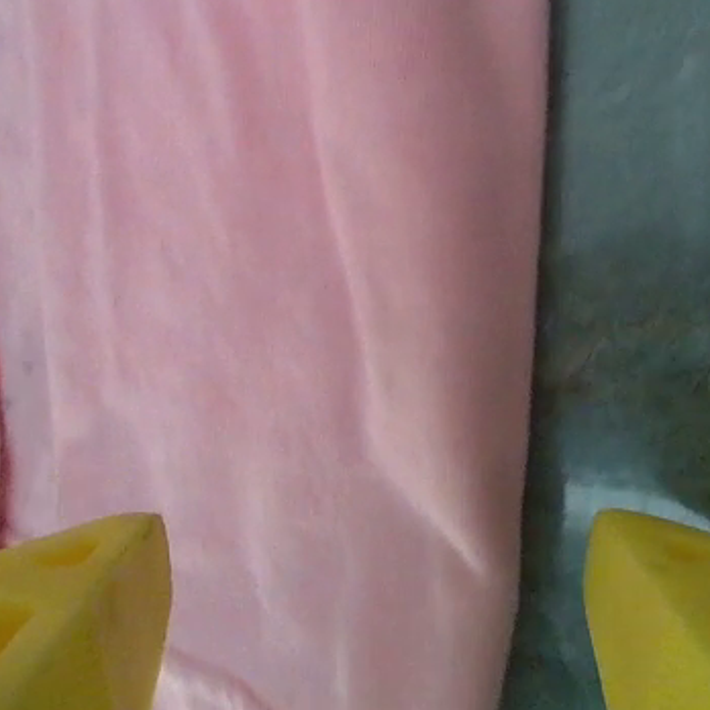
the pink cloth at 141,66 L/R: left
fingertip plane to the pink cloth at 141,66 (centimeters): 7.0
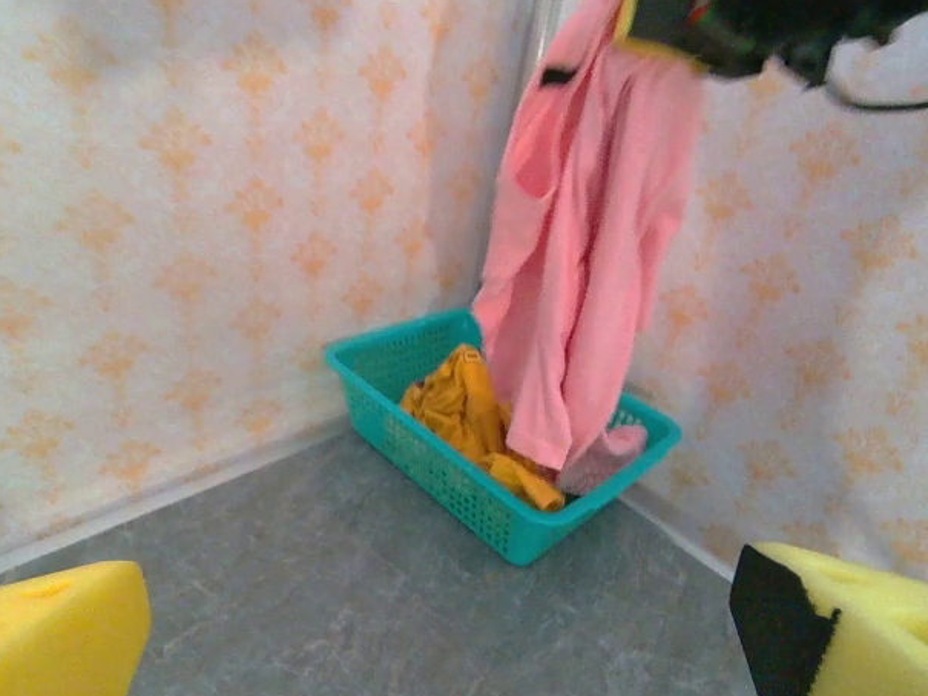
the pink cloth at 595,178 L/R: right
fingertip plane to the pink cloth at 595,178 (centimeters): 35.3
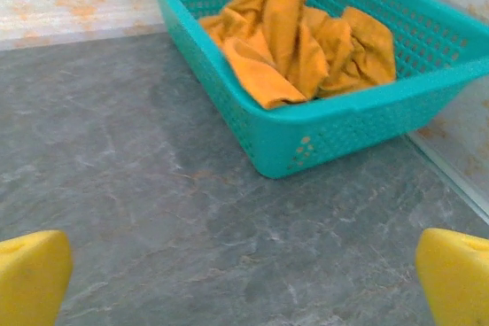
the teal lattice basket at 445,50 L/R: right
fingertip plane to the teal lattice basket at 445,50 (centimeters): 25.8
